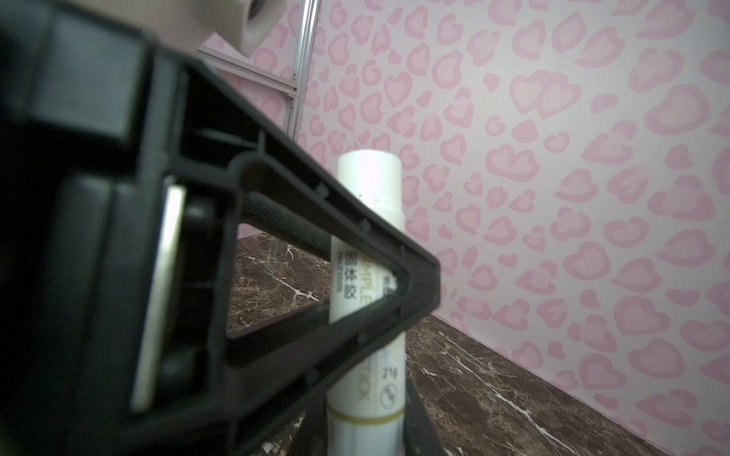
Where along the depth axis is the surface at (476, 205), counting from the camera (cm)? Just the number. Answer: 58.4
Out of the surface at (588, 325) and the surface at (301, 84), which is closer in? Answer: surface at (588, 325)
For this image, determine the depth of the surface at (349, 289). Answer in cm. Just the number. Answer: 7.6
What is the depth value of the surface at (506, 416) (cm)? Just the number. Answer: 42.7
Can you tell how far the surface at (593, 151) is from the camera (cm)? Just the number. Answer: 47.6
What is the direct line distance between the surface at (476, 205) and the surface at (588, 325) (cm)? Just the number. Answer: 31.0
